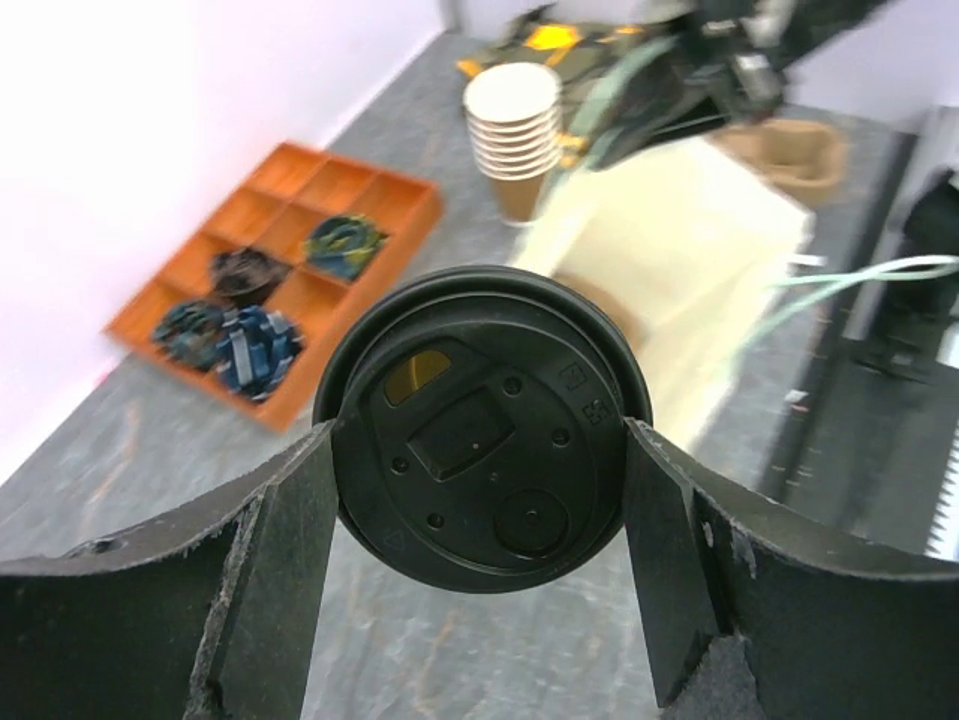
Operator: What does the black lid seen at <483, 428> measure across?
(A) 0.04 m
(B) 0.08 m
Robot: B
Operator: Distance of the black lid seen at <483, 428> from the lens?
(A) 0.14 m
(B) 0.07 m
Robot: A
